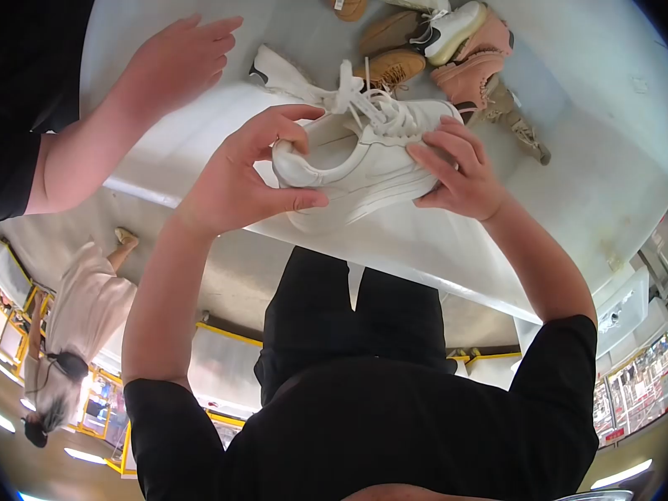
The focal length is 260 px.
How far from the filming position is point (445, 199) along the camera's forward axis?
30.0 centimetres

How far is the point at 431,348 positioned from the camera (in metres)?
0.50

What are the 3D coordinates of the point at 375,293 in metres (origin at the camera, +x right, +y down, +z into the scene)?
(0.099, 0.103, 0.602)

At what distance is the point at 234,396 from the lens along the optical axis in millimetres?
1915

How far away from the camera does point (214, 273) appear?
1740 millimetres

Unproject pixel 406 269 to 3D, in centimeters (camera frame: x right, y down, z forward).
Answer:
(12.2, 3.2, 42.0)

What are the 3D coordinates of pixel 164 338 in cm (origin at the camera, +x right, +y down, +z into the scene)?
(-19.2, 9.7, 22.9)

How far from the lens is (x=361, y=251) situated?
40.5cm

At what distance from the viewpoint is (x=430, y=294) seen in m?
0.56

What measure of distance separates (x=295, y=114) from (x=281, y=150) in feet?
0.17

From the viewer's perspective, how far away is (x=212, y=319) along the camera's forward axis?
82.69 inches

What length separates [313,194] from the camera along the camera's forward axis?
0.22 m

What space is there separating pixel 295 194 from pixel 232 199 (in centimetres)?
5.5

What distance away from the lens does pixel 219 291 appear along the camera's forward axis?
1873 mm

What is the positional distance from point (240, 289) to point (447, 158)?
1811 millimetres

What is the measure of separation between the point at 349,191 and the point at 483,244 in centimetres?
42.1
